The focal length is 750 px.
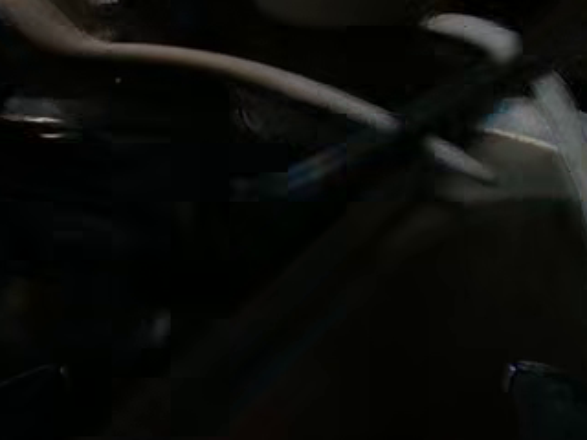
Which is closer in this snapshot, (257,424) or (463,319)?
(257,424)

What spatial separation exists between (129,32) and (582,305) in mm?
247

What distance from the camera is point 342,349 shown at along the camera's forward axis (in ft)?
0.884

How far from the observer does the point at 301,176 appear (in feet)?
0.882

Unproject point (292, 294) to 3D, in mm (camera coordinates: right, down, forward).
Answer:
(-1, 25, 248)

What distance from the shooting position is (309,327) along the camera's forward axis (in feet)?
0.827

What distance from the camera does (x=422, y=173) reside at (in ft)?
1.014

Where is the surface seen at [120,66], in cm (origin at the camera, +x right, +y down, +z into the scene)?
(-7.5, -6.5, 31.6)

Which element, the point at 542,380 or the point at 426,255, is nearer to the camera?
the point at 542,380

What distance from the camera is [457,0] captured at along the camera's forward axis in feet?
1.163

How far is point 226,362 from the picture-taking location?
223mm

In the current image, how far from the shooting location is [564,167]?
1.037 feet

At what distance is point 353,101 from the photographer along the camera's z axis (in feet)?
0.965

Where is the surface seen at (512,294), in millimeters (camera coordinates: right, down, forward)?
(93, 32, 322)

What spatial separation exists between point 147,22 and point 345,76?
114 mm

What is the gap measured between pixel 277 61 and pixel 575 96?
0.128 meters

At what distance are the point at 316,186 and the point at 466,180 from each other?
3.17 inches

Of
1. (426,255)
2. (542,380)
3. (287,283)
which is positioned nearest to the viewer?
(542,380)

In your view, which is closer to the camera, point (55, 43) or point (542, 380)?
point (542, 380)

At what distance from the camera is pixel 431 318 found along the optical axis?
0.312 metres

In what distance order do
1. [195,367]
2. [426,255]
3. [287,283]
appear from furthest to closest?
[426,255], [287,283], [195,367]
